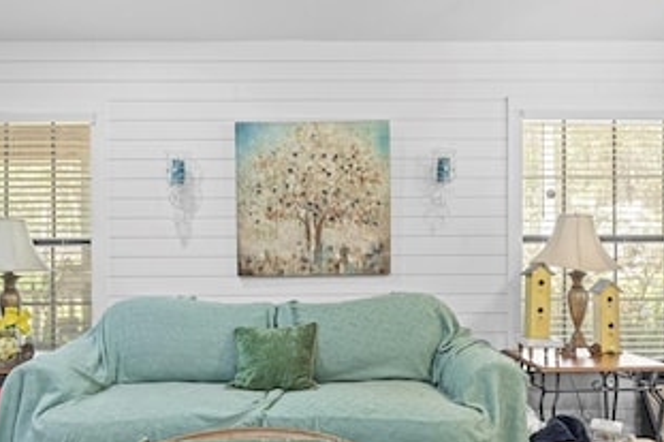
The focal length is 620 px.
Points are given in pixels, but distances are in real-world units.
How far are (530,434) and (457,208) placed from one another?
1.44 m

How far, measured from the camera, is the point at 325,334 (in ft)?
10.7

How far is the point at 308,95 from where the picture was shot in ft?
12.5

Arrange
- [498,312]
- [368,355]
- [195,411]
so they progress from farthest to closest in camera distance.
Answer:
[498,312]
[368,355]
[195,411]

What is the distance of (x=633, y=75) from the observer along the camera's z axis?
3883 mm

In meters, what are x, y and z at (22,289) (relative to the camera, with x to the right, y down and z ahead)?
(-1.94, 0.44, 3.81)

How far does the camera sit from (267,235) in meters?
3.72

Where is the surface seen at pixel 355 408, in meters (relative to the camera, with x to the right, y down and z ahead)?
(0.10, 0.83, 2.65)

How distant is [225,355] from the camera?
10.5ft

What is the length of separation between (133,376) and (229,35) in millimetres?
2032

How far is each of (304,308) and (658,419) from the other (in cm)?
203

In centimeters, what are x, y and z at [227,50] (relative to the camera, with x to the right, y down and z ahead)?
(-63, -101, 379)

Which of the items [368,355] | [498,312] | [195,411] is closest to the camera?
[195,411]

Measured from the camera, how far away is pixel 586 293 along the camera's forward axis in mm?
3456

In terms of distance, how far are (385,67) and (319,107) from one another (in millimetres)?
471

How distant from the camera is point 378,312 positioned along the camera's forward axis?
3.35 metres

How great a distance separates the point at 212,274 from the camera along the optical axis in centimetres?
373

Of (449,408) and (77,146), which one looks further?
(77,146)

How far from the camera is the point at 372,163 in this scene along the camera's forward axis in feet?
12.3

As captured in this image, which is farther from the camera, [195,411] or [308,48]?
[308,48]

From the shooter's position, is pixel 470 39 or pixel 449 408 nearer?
pixel 449 408

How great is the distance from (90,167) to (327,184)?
1.45 meters

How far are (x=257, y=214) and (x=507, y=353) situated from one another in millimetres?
1667
